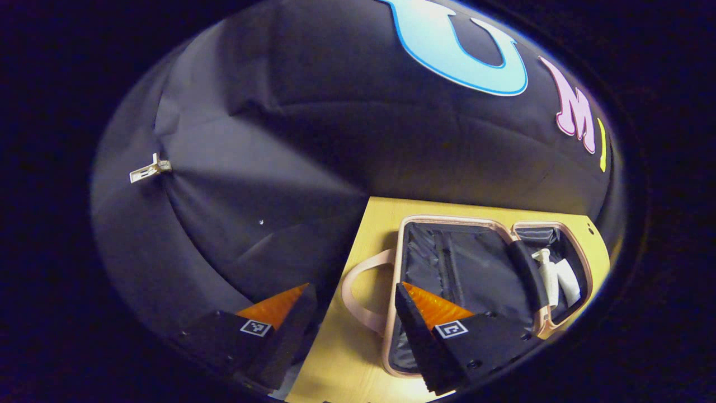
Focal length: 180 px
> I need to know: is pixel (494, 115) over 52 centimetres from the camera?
no
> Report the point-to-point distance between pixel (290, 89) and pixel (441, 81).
around 27.9 centimetres
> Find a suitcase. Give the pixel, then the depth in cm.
(447, 219), 32.7 centimetres
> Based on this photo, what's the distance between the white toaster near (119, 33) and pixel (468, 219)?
I don't see the white toaster anywhere in the frame.
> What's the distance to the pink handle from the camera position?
around 24.0 centimetres
